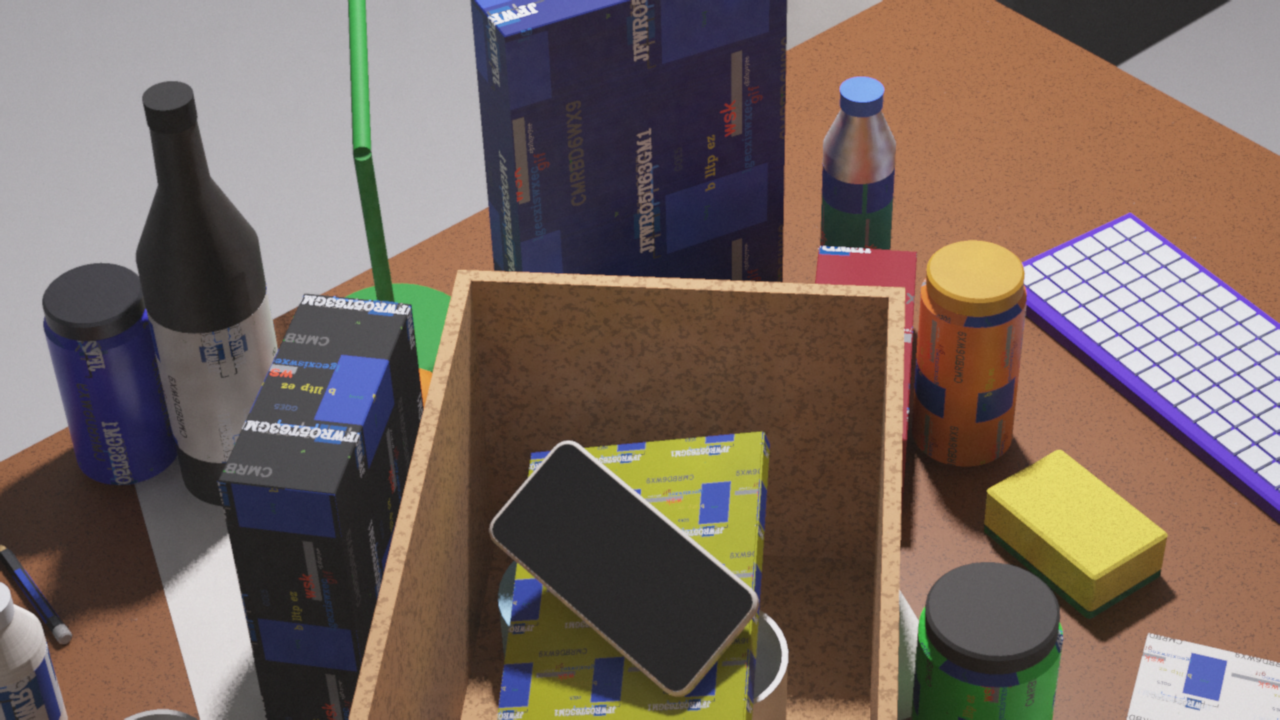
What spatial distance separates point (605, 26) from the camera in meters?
1.50

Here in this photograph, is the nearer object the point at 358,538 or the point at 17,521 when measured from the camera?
the point at 358,538

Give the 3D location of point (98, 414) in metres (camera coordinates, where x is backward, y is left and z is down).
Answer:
(-1.521, 0.348, 0.035)

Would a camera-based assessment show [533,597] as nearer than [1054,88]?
Yes

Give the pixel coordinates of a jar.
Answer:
[987,646]

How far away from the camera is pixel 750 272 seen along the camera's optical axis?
1.69 meters

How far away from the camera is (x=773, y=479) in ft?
4.78

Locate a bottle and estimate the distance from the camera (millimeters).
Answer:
(858,171), 1639 millimeters

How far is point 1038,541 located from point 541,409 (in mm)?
319

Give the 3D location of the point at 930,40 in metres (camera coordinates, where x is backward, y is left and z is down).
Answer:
(-1.940, -0.238, -0.262)

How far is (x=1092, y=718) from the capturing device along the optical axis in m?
1.40

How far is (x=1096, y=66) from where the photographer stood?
1906 millimetres

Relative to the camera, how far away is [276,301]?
277.5cm

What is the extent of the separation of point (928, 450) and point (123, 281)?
0.53m

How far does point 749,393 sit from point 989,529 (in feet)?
0.68

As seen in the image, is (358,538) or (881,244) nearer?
(358,538)

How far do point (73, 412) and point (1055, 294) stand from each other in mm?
679

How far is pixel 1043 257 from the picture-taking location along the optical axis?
1.70m

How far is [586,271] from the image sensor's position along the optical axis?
1615mm
